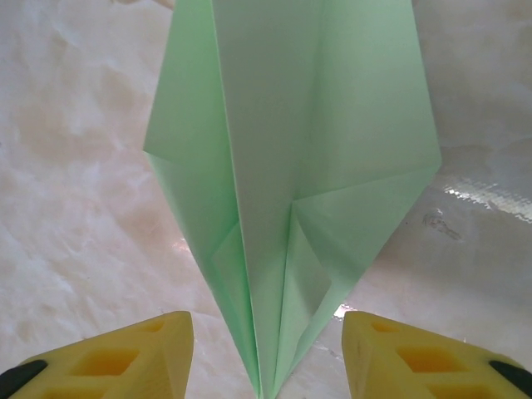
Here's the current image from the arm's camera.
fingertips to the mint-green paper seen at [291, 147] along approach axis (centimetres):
2.7
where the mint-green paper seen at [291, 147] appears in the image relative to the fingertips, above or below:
above
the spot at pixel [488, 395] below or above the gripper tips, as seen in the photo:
below
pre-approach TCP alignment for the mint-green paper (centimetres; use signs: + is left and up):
[-0.7, +4.5]
